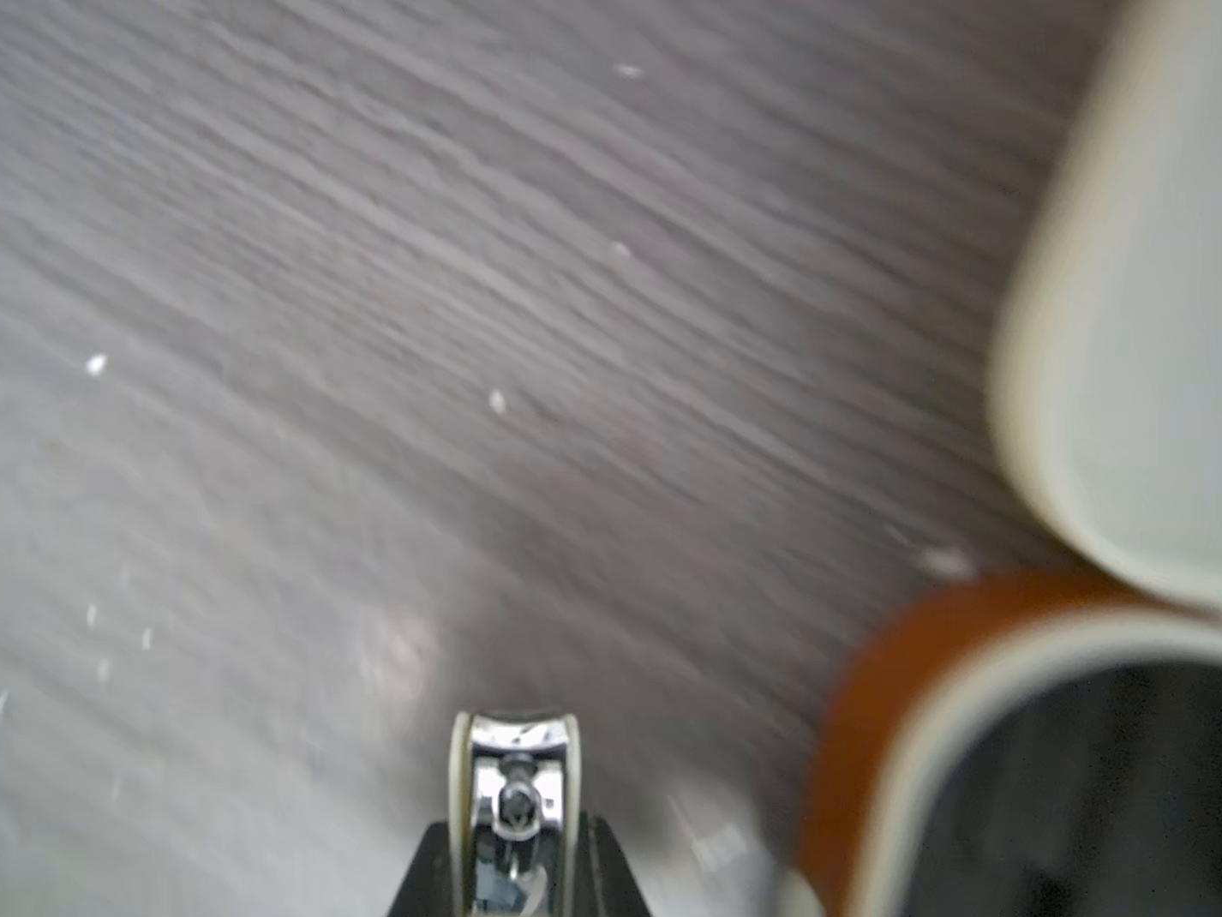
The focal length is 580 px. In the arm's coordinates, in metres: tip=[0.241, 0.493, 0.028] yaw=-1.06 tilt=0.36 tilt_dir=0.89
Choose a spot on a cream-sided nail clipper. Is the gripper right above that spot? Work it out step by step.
Cream-sided nail clipper: pixel (514, 792)
Going straight down, the gripper lands at: (537, 845)
Gap right in the image: about -0.001 m
Gap up in the image: about 0.019 m
Image right, in the arm's axes = (cos(yaw), sin(yaw)) = (cos(-1.06), sin(-1.06)) = (0.489, -0.872)
Image up, in the arm's axes = (-sin(yaw), cos(yaw)) = (0.872, 0.489)
Move = gap right * image right + gap up * image up = -0.001 * (0.489, -0.872) + 0.019 * (0.872, 0.489) = (0.016, 0.010) m
Target = tip + move = (0.241, 0.493) + (0.016, 0.010) = (0.257, 0.503) m
Distance to move = sqrt(0.016^2 + 0.010^2) = 0.019 m
Lined up (within 0.02 m)? 0.019 < 0.02, so yes
